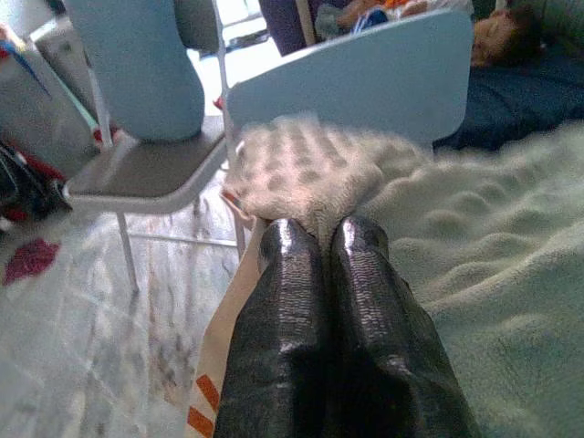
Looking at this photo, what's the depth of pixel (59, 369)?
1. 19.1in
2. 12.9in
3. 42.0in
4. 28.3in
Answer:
3.
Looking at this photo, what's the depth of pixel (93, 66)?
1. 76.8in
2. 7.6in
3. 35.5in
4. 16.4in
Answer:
3.
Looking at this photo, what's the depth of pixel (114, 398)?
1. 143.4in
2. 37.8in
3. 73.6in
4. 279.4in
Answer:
2.
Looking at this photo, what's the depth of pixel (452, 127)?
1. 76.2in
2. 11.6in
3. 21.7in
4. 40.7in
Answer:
3.
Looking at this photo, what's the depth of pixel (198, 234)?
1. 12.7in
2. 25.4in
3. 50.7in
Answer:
3.
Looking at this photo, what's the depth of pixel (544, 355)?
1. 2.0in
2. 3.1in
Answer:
2.
